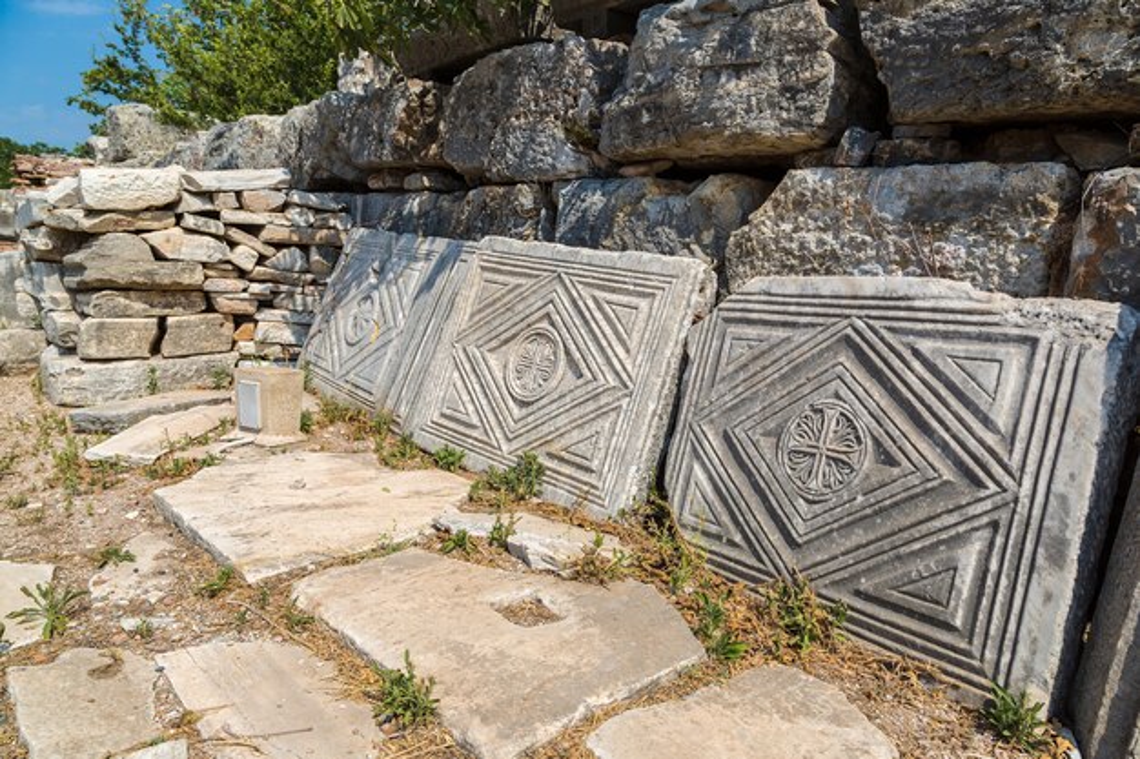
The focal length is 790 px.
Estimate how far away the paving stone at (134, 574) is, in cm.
242.3
